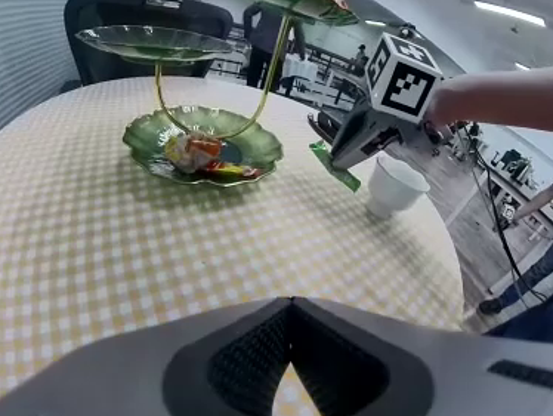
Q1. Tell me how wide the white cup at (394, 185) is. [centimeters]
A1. 8.6

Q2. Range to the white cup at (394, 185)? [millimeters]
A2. 347

